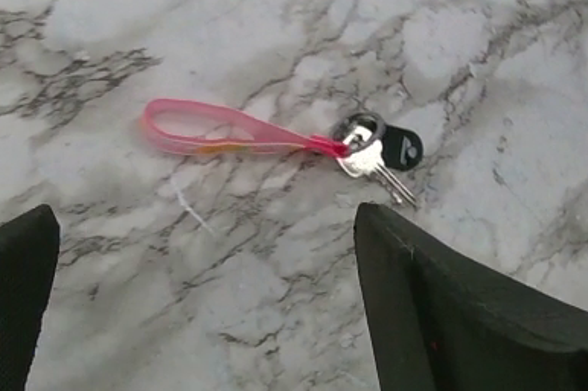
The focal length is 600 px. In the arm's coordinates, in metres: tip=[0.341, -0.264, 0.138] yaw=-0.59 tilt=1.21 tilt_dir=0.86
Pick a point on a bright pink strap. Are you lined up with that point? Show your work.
Bright pink strap: at (268, 139)
Going straight down, the gripper lands at: (132, 269)
Error right in the picture ≈ 0.065 m
Error up in the picture ≈ 0.065 m
Picture right, in the arm's axes = (cos(yaw), sin(yaw)) = (cos(-0.59), sin(-0.59)) = (0.831, -0.556)
Picture up, in the arm's axes = (-sin(yaw), cos(yaw)) = (0.556, 0.831)
Move = error right × picture right + error up × picture up = 0.065 × (0.831, -0.556) + 0.065 × (0.556, 0.831) = (0.090, 0.018) m
New position = tip + move = (0.341, -0.264) + (0.090, 0.018) = (0.431, -0.246) m
Length of the move = √(0.090² + 0.018²) = 0.092 m
Lined up (within 0.02 m)? 0.092 ≥ 0.02, so no
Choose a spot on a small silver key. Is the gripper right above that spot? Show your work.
Small silver key: at (363, 128)
Going straight down, the gripper lands at: (132, 269)
Error right in the picture ≈ 0.118 m
Error up in the picture ≈ 0.075 m
Picture right, in the arm's axes = (cos(yaw), sin(yaw)) = (cos(-0.59), sin(-0.59)) = (0.831, -0.556)
Picture up, in the arm's axes = (-sin(yaw), cos(yaw)) = (0.556, 0.831)
Move = error right × picture right + error up × picture up = 0.118 × (0.831, -0.556) + 0.075 × (0.556, 0.831) = (0.140, -0.003) m
New position = tip + move = (0.341, -0.264) + (0.140, -0.003) = (0.481, -0.267) m
Length of the move = √(0.140² + (-0.003)²) = 0.140 m
Lined up (within 0.02 m)? 0.140 ≥ 0.02, so no
